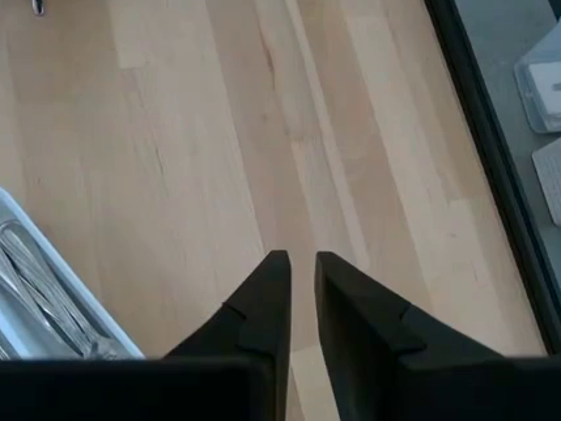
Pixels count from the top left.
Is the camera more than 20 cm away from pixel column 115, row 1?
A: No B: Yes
B
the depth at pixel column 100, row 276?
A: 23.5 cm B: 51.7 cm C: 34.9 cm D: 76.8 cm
C
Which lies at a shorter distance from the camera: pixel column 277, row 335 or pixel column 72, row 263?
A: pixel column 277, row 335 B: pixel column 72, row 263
A
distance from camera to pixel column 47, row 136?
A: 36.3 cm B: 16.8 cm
A
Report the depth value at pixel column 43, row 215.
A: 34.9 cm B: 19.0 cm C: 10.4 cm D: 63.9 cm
A
